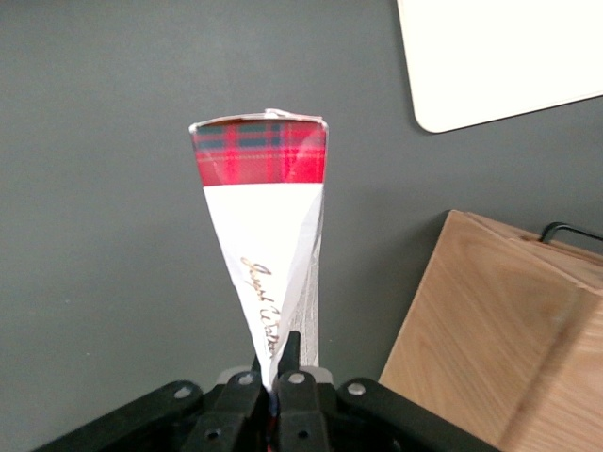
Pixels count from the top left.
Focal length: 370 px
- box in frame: Yes
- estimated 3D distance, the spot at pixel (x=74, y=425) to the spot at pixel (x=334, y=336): 575 mm
